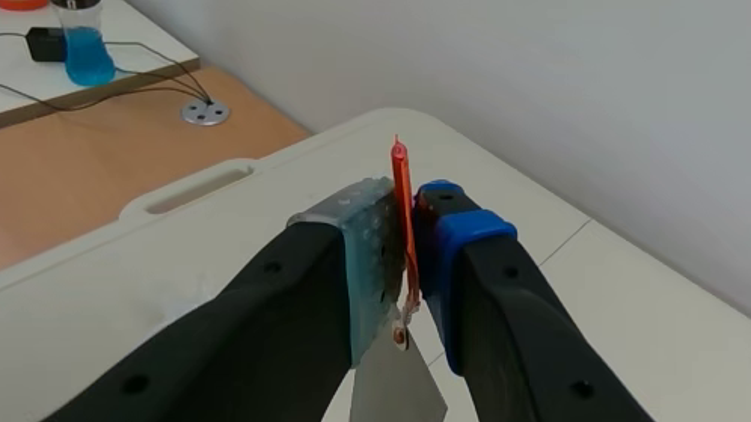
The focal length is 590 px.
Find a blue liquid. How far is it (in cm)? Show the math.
Location: (89, 65)
Endpoints: (88, 27), (91, 84)
Size in the image = sqrt((91 - 88)^2 + (84 - 27)^2) = 57 px
Actual size ≈ 9.1 cm
Distance = focal length * actual size / size in the image = 590 * 9.1 / 57 = 94.2 cm
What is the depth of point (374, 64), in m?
0.832
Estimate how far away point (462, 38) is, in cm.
72.0
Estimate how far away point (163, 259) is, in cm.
47.5
